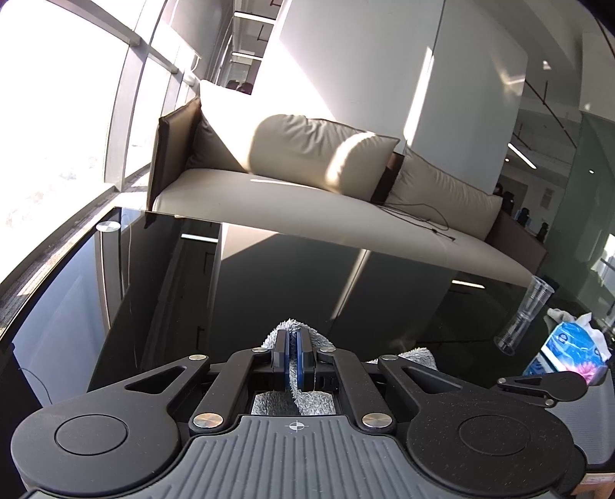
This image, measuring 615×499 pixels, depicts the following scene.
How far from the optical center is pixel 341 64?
128.9 centimetres

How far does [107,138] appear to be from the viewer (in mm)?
1544

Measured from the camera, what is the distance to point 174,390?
0.233ft

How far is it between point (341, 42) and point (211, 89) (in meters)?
0.812

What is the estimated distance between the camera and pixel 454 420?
54mm

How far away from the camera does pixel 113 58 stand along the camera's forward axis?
1.193 m

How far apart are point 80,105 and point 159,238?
4.991 ft

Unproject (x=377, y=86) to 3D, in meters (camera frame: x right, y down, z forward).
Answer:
(0.487, -1.067, 1.377)

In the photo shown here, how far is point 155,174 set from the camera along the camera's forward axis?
0.658 metres

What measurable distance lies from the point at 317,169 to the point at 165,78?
2.439 meters

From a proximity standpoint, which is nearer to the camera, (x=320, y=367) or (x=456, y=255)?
(x=320, y=367)

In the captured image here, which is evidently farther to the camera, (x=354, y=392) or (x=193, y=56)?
(x=193, y=56)

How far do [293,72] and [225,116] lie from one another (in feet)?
1.799

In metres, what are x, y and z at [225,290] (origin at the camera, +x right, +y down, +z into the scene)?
(-0.078, 0.024, 0.320)

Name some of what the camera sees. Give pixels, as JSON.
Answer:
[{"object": "black glass bench", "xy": [154, 288]}, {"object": "blue tissue pack", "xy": [569, 349]}]

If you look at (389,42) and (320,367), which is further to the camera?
(389,42)

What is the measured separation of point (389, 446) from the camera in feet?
0.166

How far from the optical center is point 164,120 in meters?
0.598
